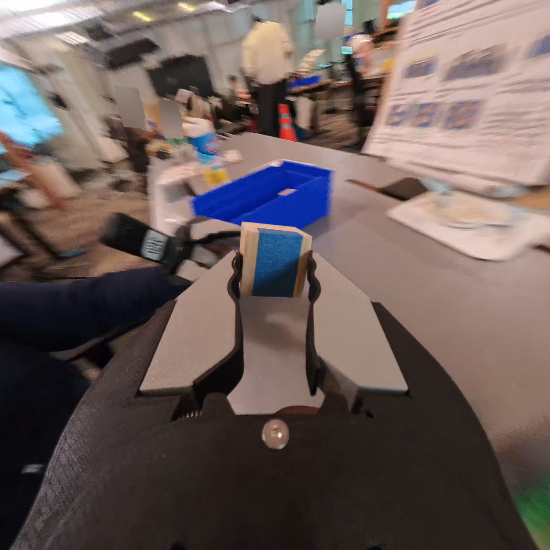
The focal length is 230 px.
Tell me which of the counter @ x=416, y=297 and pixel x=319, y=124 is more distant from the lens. pixel x=319, y=124
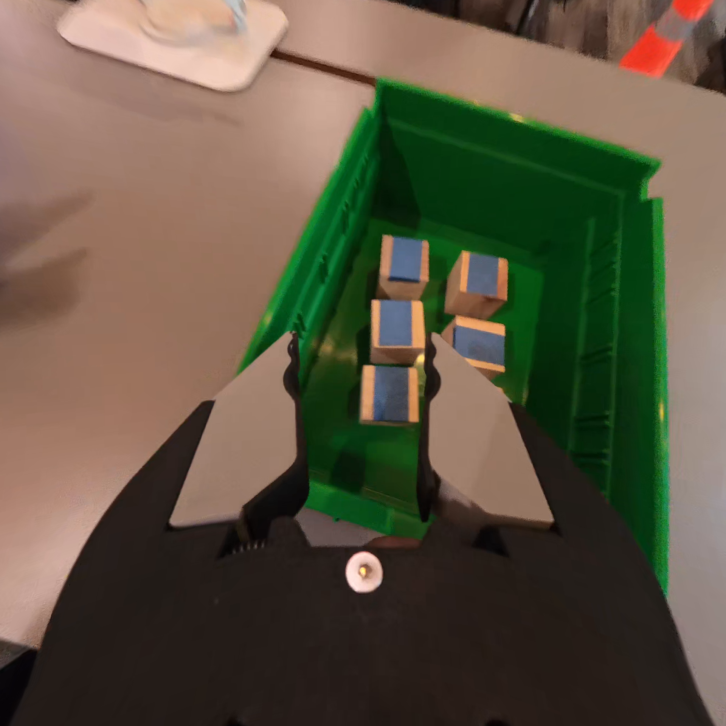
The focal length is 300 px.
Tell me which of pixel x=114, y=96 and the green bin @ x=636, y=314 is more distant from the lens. pixel x=114, y=96
